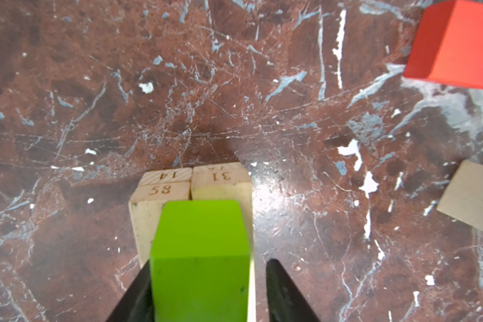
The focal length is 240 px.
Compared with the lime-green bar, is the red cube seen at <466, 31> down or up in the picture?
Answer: up
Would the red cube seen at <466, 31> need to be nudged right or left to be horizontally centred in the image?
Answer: left
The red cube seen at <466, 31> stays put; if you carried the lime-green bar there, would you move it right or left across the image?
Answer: right
